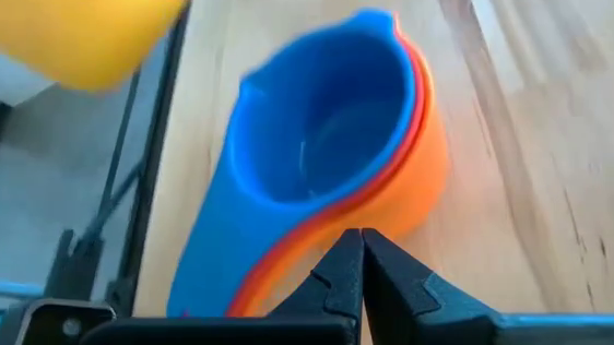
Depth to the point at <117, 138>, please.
205.9 centimetres.
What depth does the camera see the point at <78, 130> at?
235.0 centimetres.
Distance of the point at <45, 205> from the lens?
216.1 centimetres.
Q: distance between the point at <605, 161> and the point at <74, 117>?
288.3 centimetres.
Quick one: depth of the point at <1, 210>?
244.9 centimetres.
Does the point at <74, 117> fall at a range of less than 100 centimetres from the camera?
No.
